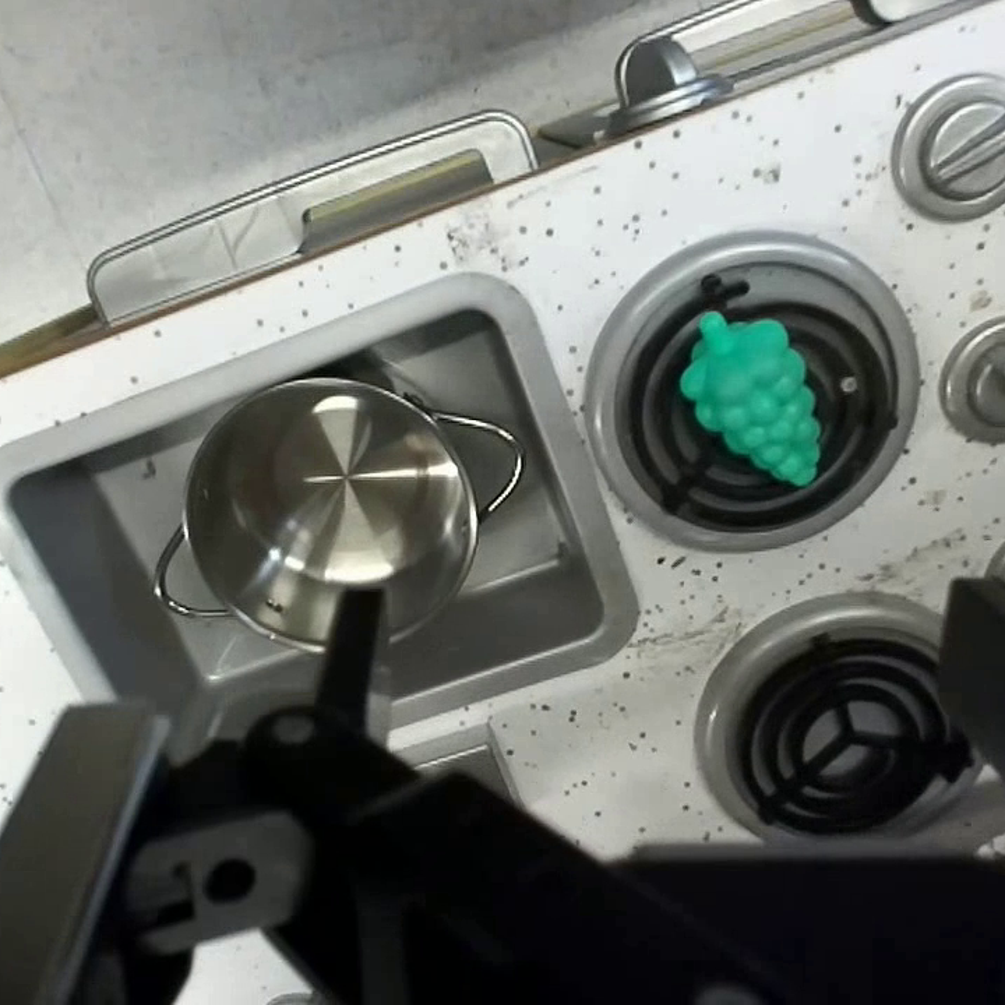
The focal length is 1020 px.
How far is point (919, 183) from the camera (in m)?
0.38
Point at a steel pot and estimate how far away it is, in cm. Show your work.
Location: (328, 497)
Opposite edges: (190, 472), (471, 562)
Size in pixels = √((471 - 190)² + (562 - 472)²) = 295 px
Actual size ≈ 12.9 cm
Depth = focal length × actual size / size in pixels = 1020 × 12.9 / 295 = 44.6 cm
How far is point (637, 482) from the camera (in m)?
0.42
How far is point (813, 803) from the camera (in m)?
0.47
